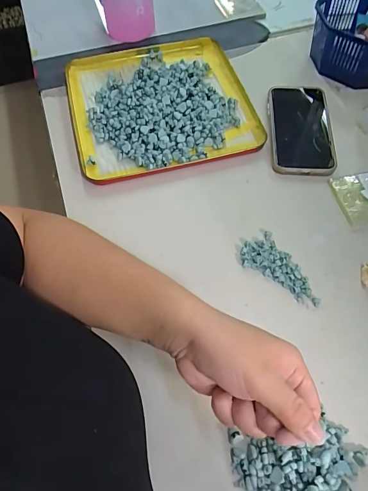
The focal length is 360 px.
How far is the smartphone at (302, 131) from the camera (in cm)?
48.0
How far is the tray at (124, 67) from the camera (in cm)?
49.8
